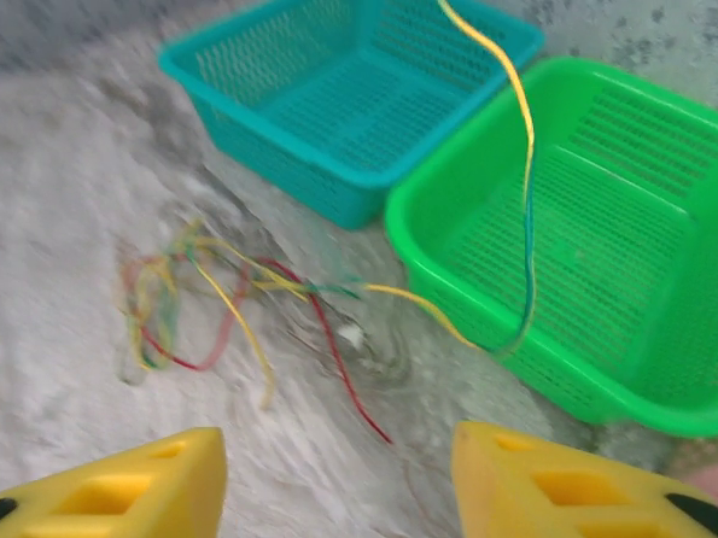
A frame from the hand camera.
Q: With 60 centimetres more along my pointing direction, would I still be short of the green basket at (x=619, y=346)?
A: No
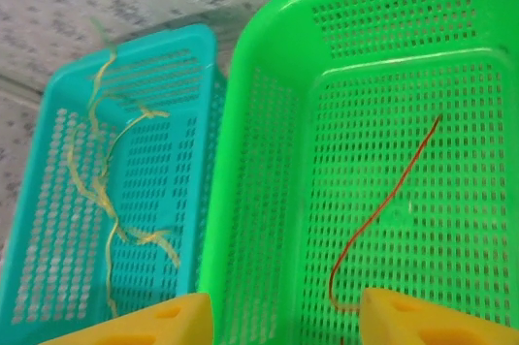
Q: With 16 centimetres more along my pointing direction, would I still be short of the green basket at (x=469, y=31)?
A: Yes
